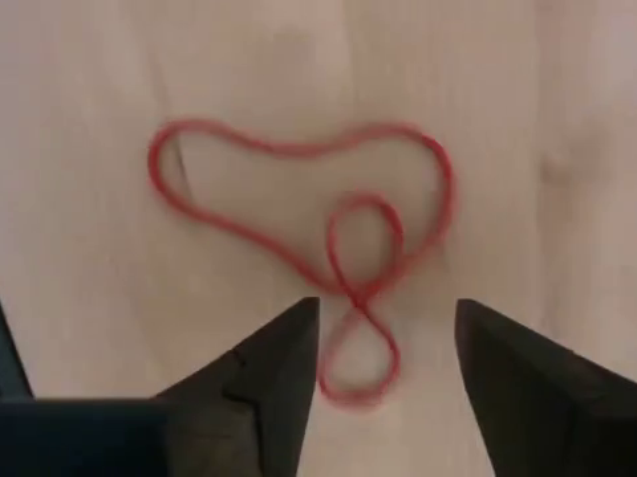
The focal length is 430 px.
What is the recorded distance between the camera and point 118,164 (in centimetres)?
11.4

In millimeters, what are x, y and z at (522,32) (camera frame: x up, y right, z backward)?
(52, 52, -104)

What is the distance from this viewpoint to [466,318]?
0.094 metres

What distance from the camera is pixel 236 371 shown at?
67 millimetres

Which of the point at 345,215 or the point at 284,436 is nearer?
the point at 284,436

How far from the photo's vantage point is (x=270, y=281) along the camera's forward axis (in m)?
0.120

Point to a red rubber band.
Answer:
[305,252]

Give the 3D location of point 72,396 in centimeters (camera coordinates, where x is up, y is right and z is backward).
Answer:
(-4.6, -7.0, -12.8)

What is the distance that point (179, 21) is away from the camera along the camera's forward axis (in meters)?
0.106

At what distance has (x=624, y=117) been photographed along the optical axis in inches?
4.26

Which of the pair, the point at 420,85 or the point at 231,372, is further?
the point at 420,85

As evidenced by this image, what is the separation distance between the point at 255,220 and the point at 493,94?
0.070 meters

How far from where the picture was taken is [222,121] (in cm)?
11.1

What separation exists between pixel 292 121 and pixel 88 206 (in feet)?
0.188

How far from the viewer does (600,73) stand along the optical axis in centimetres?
10.6

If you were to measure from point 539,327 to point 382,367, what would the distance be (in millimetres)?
48

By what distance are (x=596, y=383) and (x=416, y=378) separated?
6.9 centimetres

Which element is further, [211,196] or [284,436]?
[211,196]
